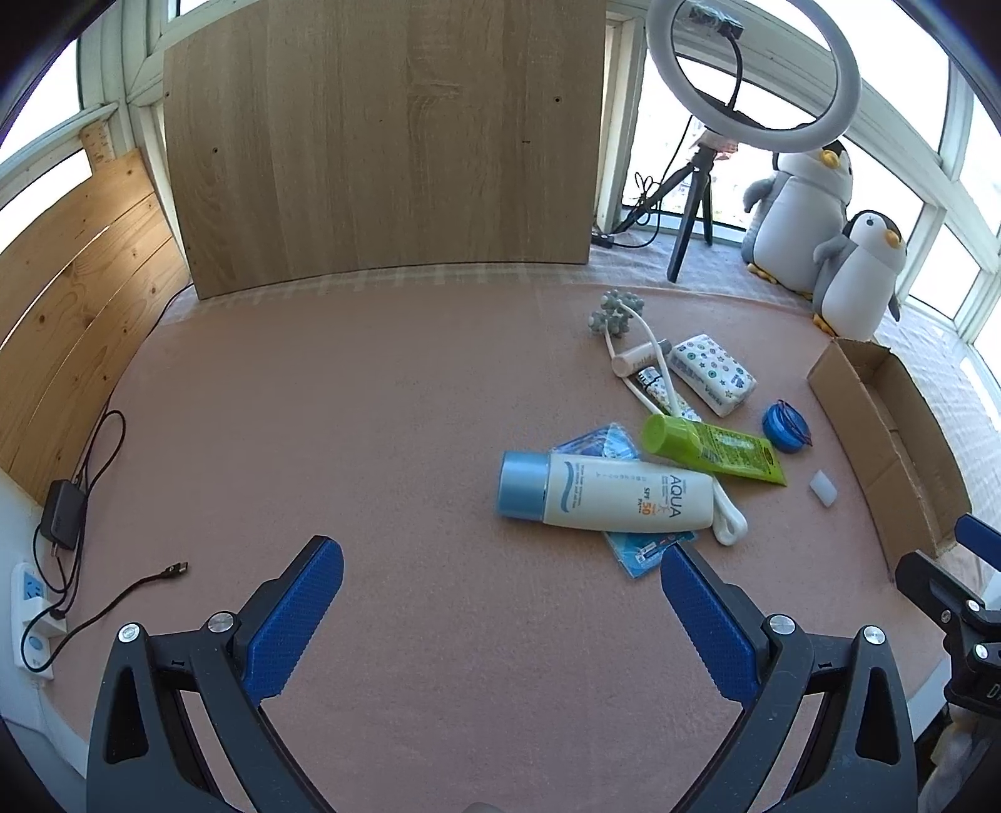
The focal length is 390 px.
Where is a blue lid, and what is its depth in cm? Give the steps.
Position in the image: (523, 469)
Endpoints: (518, 518), (526, 452)
Size in pixels = √((526 - 518)² + (518 - 452)²) = 66 px
True size ≈ 4.1 cm
Depth = focal length × true size / size in pixels = 390 × 4.1 / 66 = 24.2 cm
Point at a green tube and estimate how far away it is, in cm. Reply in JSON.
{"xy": [704, 447], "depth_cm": 23.3}
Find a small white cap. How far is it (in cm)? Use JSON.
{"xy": [821, 484], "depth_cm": 25.0}
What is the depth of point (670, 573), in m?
0.100
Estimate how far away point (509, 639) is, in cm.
20.1
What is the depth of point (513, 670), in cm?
19.0
